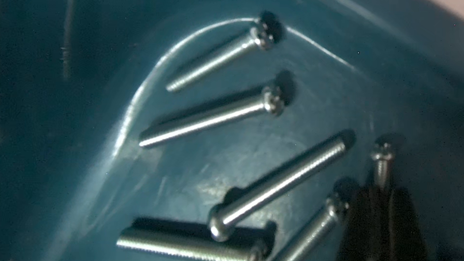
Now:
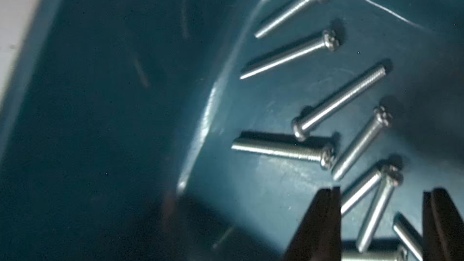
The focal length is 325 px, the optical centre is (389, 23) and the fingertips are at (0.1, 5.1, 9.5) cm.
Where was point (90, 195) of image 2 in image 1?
out of view
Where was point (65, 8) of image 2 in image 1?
out of view
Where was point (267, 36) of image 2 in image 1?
[183, 89]
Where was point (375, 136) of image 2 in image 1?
[324, 235]
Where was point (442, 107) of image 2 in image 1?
[414, 198]
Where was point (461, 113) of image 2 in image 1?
[437, 207]
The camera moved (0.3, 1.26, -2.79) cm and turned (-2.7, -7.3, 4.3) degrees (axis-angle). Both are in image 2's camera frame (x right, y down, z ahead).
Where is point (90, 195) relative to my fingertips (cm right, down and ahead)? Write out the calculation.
In image 1: out of view, so can't triangulate
Estimated depth: about 11.4 cm
Right of the camera: about -10.5 cm
Down from the camera: about 5.6 cm
Offset = (right, down, depth) - fingertips = (-10.5, 5.6, 11.4) - (0.1, 5.1, 9.5) = (-10.6, 0.5, 1.9) cm
If I closed now, would that point be between the fingertips? no
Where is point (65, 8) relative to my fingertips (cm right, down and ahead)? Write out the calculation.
In image 1: out of view, so can't triangulate
Estimated depth: about 8.6 cm
Right of the camera = (x - centre x) * depth / focal length = (65 - 389) * 8.6 / 325 = -8.6 cm
Down from the camera = (y - centre y) * depth / focal length = (8 - 23) * 8.6 / 325 = -0.4 cm
Offset = (right, down, depth) - fingertips = (-8.6, -0.4, 8.6) - (0.1, 5.1, 9.5) = (-8.7, -5.5, -0.9) cm
If I closed now, would that point be between the fingertips? no
